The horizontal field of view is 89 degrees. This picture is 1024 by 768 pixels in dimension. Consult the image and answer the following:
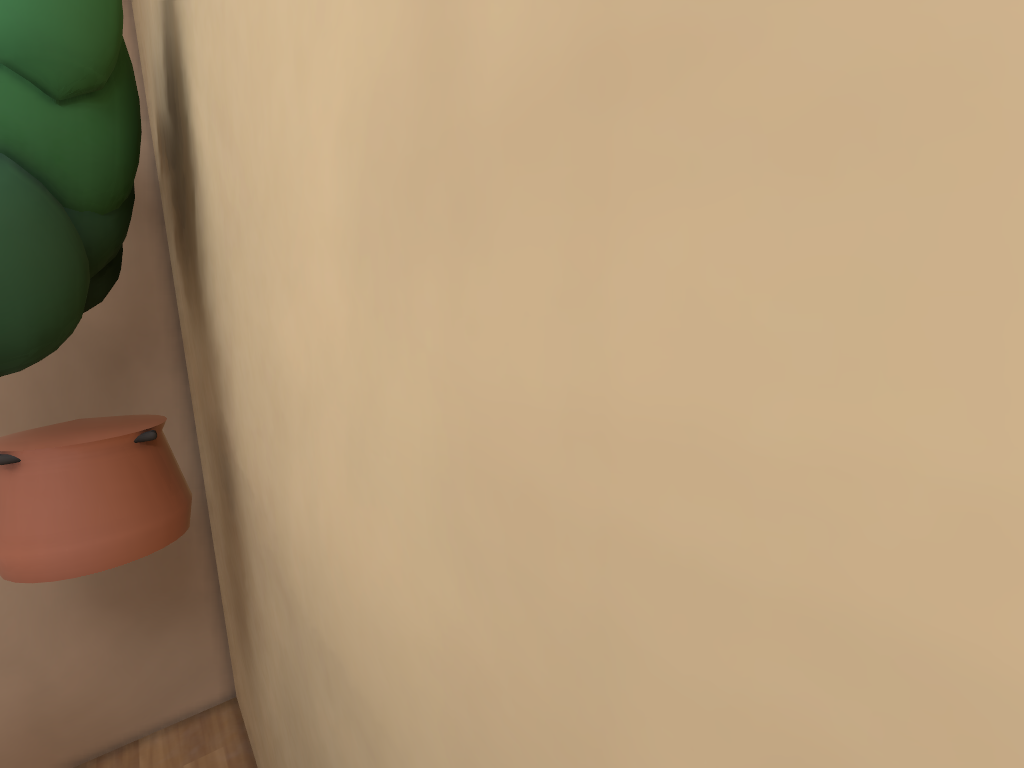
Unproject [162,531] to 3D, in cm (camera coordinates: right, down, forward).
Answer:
(-57.7, 24.4, 86.4)

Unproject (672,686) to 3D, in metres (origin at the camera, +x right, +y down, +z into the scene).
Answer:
(0.049, 0.092, 0.159)

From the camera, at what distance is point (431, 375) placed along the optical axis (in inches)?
10.24

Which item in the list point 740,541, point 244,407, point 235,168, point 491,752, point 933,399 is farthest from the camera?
point 244,407

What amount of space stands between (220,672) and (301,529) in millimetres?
1362

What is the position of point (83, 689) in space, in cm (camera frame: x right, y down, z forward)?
(-109.8, 78.3, 134.1)

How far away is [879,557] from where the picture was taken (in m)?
0.108

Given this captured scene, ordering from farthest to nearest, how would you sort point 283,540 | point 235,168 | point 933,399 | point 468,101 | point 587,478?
point 283,540
point 235,168
point 468,101
point 587,478
point 933,399

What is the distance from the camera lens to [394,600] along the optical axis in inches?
13.66

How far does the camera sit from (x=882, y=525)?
10.7 centimetres

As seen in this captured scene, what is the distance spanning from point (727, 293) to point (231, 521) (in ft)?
3.759

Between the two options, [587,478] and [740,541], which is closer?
[740,541]

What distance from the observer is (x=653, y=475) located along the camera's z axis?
0.154 metres

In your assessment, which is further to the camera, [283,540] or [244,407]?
[244,407]

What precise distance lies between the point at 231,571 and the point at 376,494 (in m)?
1.056

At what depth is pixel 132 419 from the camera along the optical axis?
0.903 meters

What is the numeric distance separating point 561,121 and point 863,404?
0.389ft

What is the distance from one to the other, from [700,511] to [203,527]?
5.418ft

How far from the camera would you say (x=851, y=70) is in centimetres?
10.1

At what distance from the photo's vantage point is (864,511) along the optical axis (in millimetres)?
110

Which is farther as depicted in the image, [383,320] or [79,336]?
[79,336]

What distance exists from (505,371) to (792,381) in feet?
0.366

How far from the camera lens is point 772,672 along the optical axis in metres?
0.132
